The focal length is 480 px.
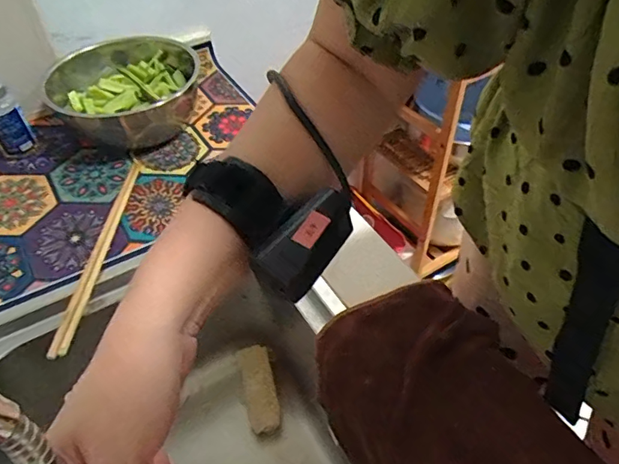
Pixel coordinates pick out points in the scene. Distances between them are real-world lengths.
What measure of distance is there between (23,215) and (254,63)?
460mm

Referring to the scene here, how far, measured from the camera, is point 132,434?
21.1 cm

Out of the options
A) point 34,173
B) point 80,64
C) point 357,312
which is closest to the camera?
point 357,312

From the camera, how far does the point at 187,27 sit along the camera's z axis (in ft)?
2.564

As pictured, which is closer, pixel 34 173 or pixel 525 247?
pixel 525 247

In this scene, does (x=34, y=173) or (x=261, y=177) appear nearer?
(x=261, y=177)

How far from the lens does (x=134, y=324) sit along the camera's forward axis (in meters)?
0.228

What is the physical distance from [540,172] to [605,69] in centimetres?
17.8

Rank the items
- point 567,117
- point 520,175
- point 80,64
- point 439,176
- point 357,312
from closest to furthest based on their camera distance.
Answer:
point 567,117
point 520,175
point 357,312
point 80,64
point 439,176

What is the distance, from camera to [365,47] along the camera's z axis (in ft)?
0.995

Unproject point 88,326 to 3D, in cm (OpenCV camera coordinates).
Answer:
(-23.1, 9.9, 50.1)

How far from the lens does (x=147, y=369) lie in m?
0.223

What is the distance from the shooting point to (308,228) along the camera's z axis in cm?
27.0

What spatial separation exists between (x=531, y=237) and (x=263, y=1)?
63.1 cm

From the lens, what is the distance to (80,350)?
0.498 meters

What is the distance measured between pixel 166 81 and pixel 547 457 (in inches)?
25.96

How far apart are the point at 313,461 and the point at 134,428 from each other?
0.417 m

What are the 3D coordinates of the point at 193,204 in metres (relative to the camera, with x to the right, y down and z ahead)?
(-0.065, -0.016, 0.270)

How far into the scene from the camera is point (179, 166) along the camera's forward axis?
64.7 cm

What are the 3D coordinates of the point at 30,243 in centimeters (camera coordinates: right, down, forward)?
(-32.3, 1.3, 55.6)

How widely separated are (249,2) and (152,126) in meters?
0.316

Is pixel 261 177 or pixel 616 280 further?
pixel 616 280

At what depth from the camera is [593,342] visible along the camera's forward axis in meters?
0.357
